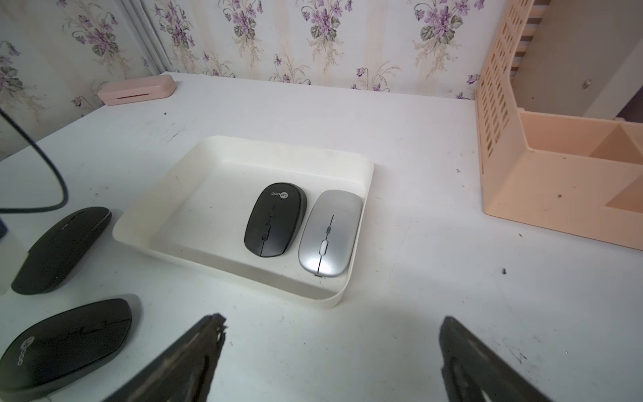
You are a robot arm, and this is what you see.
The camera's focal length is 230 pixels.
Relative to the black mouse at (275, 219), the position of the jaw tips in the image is lower.
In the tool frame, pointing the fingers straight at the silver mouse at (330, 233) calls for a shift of 0.006 meters to the right and 0.053 meters down.
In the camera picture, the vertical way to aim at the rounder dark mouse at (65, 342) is down.
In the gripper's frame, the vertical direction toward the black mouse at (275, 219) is down.
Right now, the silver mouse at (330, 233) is 0.153 meters from the gripper tips.
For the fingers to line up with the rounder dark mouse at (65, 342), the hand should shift 0.218 meters to the left.
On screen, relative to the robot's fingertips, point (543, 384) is lower.
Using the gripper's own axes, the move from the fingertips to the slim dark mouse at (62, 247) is 0.309 meters to the left, 0.078 meters down and 0.149 meters forward.
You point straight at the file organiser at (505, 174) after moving 0.186 meters to the right and 0.006 meters up.
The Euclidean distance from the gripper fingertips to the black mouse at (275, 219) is 0.175 meters.
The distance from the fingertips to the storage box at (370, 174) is 0.222 meters.
